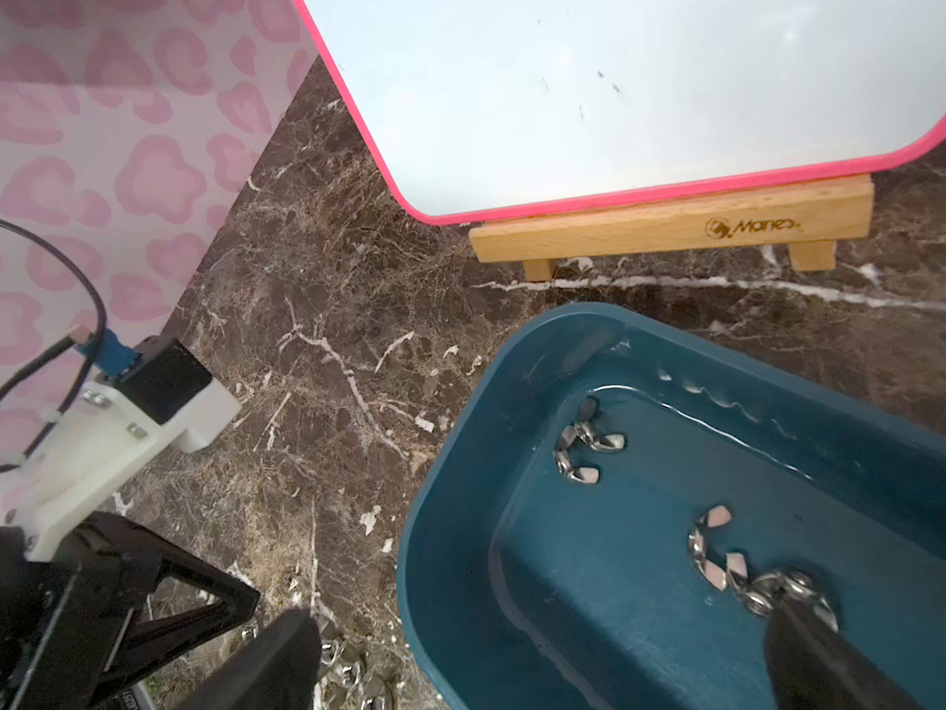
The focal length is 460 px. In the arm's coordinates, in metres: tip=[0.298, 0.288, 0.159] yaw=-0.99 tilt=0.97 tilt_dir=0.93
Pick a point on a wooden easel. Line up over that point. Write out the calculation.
Wooden easel: at (671, 228)
Going straight down, the gripper lands at: (673, 617)
Error right in the image ≈ 0.027 m
Error up in the image ≈ 0.153 m
Image right, in the arm's axes = (cos(yaw), sin(yaw)) = (cos(-0.99), sin(-0.99)) = (0.549, -0.836)
Image up, in the arm's axes = (-sin(yaw), cos(yaw)) = (0.836, 0.549)
Move = error right · image right + error up · image up = 0.027 · (0.549, -0.836) + 0.153 · (0.836, 0.549) = (0.143, 0.061) m
Target = tip + move = (0.298, 0.288) + (0.143, 0.061) = (0.441, 0.349) m
Distance to move = √(0.143² + 0.061²) = 0.155 m
Lined up before the move (within 0.02 m)? 0.155 ≥ 0.02, so no
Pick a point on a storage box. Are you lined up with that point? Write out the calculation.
Storage box: at (450, 530)
Going straight down, the gripper lands at: (673, 617)
Error right in the image ≈ -0.098 m
Error up in the image ≈ 0.036 m
Image right, in the arm's axes = (cos(yaw), sin(yaw)) = (cos(-0.99), sin(-0.99)) = (0.549, -0.836)
Image up, in the arm's axes = (-sin(yaw), cos(yaw)) = (0.836, 0.549)
Move = error right · image right + error up · image up = -0.098 · (0.549, -0.836) + 0.036 · (0.836, 0.549) = (-0.024, 0.102) m
Target = tip + move = (0.298, 0.288) + (-0.024, 0.102) = (0.274, 0.390) m
Distance to move = √((-0.024)² + 0.102²) = 0.105 m
Lined up (within 0.02 m)? 0.105 ≥ 0.02, so no
